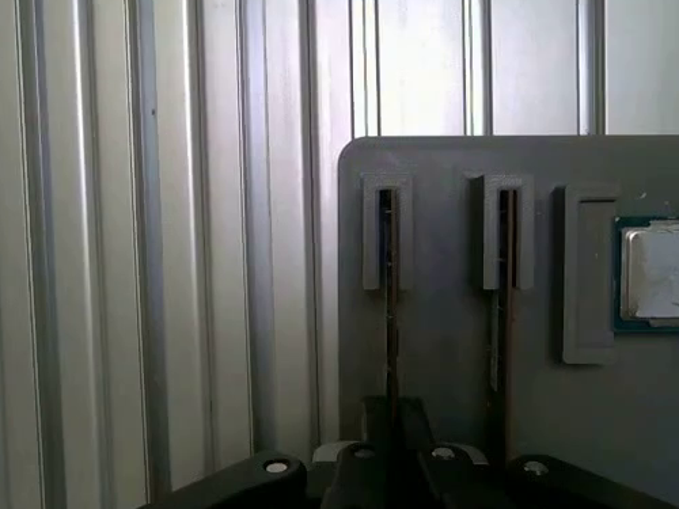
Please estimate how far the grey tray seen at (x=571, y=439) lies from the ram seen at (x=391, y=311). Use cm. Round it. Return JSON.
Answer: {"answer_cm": 8}
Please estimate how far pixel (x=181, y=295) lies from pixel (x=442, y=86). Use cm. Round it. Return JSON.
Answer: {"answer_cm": 12}
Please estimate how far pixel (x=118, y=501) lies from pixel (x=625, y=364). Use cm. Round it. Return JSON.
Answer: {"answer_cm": 19}
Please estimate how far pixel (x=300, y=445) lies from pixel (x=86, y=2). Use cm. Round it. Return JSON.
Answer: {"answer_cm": 18}
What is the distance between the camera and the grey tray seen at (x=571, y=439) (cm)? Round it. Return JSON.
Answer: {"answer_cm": 18}
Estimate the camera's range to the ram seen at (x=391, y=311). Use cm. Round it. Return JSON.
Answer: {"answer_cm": 17}
